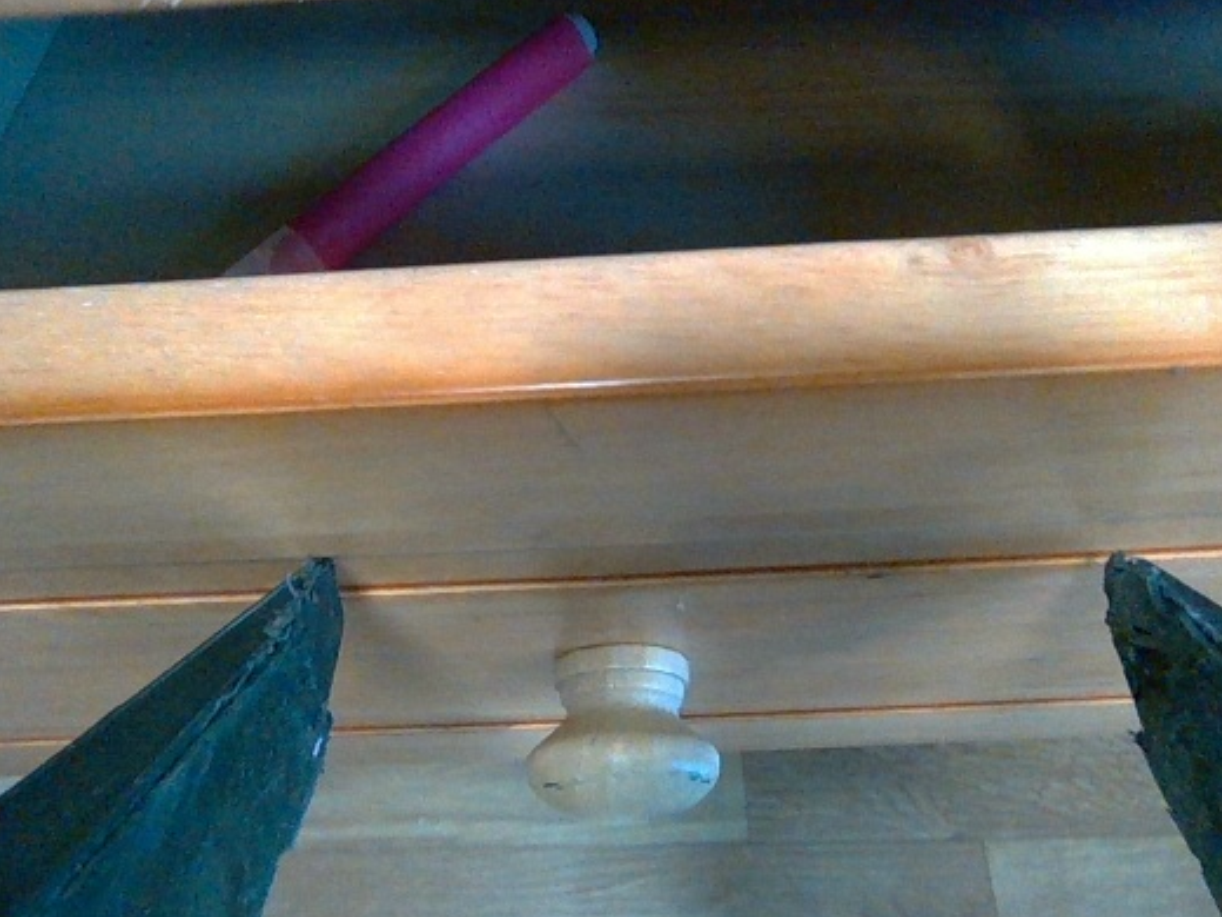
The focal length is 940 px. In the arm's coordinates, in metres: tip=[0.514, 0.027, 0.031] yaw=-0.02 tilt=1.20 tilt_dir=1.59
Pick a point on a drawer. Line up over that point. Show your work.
Drawer: pixel (635, 325)
Going straight down, the gripper lands at: (709, 581)
Error right in the image: about -0.004 m
Error up in the image: about 0.002 m
Image right, in the arm's axes = (cos(yaw), sin(yaw)) = (cos(-0.02), sin(-0.02)) = (1.000, -0.020)
Image up, in the arm's axes = (-sin(yaw), cos(yaw)) = (0.020, 1.000)
Move = error right * image right + error up * image up = -0.004 * (1.000, -0.020) + 0.002 * (0.020, 1.000) = (-0.004, 0.002) m
New position = tip + move = (0.514, 0.027) + (-0.004, 0.002) = (0.510, 0.029) m
Distance to move = sqrt((-0.004)^2 + 0.002^2) = 0.004 m
Lined up to begin with (within 0.02 m)? 0.004 < 0.02, so yes
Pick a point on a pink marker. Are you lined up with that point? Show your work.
Pink marker: pixel (435, 144)
Going straight down, the gripper lands at: (709, 581)
Error right in the image: about -0.060 m
Error up in the image: about 0.132 m
Image right, in the arm's axes = (cos(yaw), sin(yaw)) = (cos(-0.02), sin(-0.02)) = (1.000, -0.020)
Image up, in the arm's axes = (-sin(yaw), cos(yaw)) = (0.020, 1.000)
Move = error right * image right + error up * image up = -0.060 * (1.000, -0.020) + 0.132 * (0.020, 1.000) = (-0.057, 0.133) m
New position = tip + move = (0.514, 0.027) + (-0.057, 0.133) = (0.457, 0.160) m
Distance to move = sqrt((-0.057)^2 + 0.133^2) = 0.145 m
Lined up (within 0.02 m)? 0.145 >= 0.02, so no
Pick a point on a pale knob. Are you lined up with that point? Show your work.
Pale knob: pixel (623, 730)
Going straight down, the gripper lands at: (709, 581)
Error right in the image: about -0.011 m
Error up in the image: about -0.011 m
Image right, in the arm's axes = (cos(yaw), sin(yaw)) = (cos(-0.02), sin(-0.02)) = (1.000, -0.020)
Image up, in the arm's axes = (-sin(yaw), cos(yaw)) = (0.020, 1.000)
Move = error right * image right + error up * image up = -0.011 * (1.000, -0.020) + (-0.011) * (0.020, 1.000) = (-0.011, -0.011) m
New position = tip + move = (0.514, 0.027) + (-0.011, -0.011) = (0.503, 0.016) m
Distance to move = sqrt((-0.011)^2 + (-0.011)^2) = 0.016 m
Lined up (within 0.02 m)? 0.016 < 0.02, so yes
